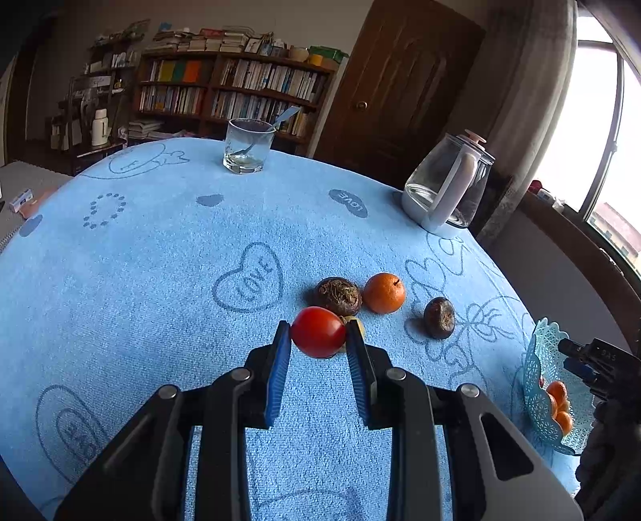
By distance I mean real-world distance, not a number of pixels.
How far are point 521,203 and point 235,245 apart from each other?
1235mm

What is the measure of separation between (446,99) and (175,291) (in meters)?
1.937

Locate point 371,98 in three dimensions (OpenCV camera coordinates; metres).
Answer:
(0.393, -1.198, 1.458)

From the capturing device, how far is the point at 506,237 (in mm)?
915

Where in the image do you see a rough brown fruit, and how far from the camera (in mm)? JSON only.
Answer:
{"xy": [337, 295], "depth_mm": 198}

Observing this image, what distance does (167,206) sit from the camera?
229 mm

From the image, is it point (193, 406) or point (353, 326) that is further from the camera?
point (353, 326)

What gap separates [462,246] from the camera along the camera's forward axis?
428 millimetres

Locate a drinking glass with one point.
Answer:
(247, 146)

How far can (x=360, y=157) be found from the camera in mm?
1737

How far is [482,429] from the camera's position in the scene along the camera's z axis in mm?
47

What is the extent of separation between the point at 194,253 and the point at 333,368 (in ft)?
0.497

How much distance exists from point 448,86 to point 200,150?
5.868 feet

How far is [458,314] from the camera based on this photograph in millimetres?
263

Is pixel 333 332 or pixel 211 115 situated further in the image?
pixel 211 115

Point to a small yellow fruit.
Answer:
[359,324]

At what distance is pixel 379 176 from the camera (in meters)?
1.797

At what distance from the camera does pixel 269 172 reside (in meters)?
0.374

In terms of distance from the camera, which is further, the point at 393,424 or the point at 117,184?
the point at 117,184

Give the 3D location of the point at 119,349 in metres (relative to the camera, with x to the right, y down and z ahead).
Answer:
(-0.130, 0.056, 0.115)

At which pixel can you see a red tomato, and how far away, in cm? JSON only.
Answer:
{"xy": [319, 332], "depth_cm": 11.5}
